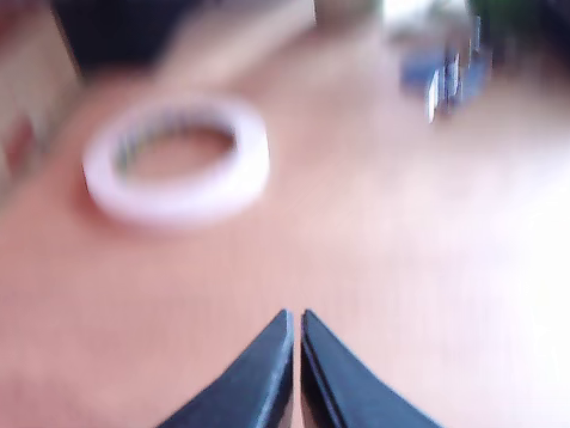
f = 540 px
(1) please estimate depth for point [258, 8]
Use metres. Number only.
Solution: 0.523
(2) From the camera's viewpoint, is point [112, 154] closer in than point [316, 252]?
Solution: no
(3) How far does point [1, 81] sit from point [384, 49] (metres)? Number only.
Solution: 0.279
(4) Need depth of point [384, 49] from the camera. Use metres. Number only.
Solution: 0.437
(5) Please tell me the depth of point [228, 144] as seen from the camera. Use metres. Number only.
Solution: 0.359
